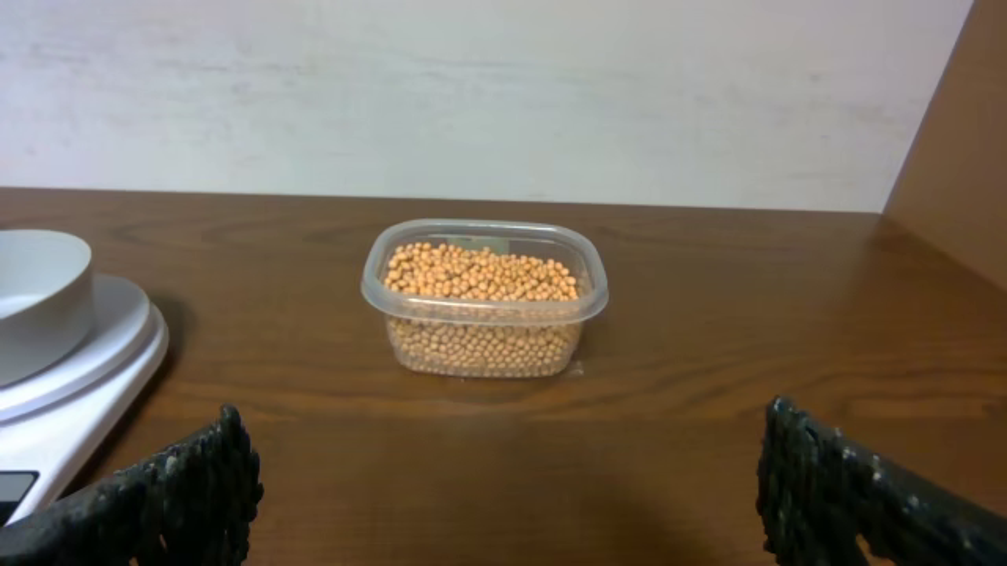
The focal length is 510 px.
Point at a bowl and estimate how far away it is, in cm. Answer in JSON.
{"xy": [47, 301], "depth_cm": 26.3}
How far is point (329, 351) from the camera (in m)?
0.370
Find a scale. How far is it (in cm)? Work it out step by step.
Location: (65, 406)
Edge pixels: (31, 376), (106, 434)
Apparent span = sqrt((106 - 31)**2 + (434 - 376)**2) = 95 px
Physical span ~ 4.8 cm
Distance from the camera = focal length * physical span / apparent span = 510 * 4.8 / 95 = 25.8 cm
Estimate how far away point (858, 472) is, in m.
0.067
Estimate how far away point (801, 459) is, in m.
0.078
